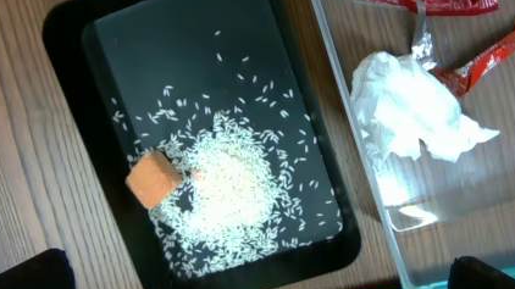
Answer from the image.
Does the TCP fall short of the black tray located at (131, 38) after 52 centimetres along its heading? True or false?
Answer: False
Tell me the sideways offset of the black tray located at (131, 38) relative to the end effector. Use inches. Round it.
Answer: left 4
